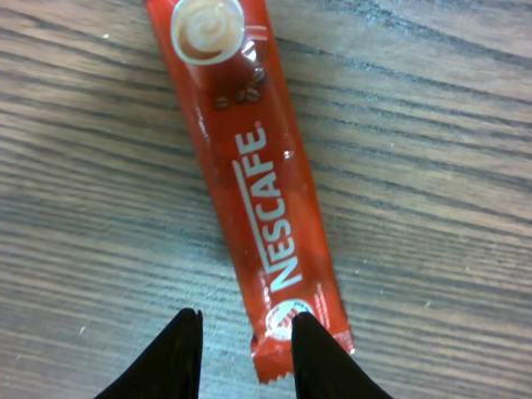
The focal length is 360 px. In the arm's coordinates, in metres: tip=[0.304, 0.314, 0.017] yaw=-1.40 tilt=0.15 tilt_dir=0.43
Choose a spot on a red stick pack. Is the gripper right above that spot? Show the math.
Red stick pack: pixel (214, 32)
Where the gripper would land: (250, 305)
Error right in the image ≈ -0.009 m
Error up in the image ≈ 0.074 m
Image right, in the arm's axes = (cos(yaw), sin(yaw)) = (cos(-1.40), sin(-1.40)) = (0.170, -0.985)
Image up, in the arm's axes = (-sin(yaw), cos(yaw)) = (0.985, 0.170)
Move = error right × image right + error up × image up = -0.009 × (0.170, -0.985) + 0.074 × (0.985, 0.170) = (0.071, 0.021) m
New position = tip + move = (0.304, 0.314) + (0.071, 0.021) = (0.375, 0.335) m
Length of the move = √(0.071² + 0.021²) = 0.074 m
Lined up (within 0.02 m)? 0.074 ≥ 0.02, so no
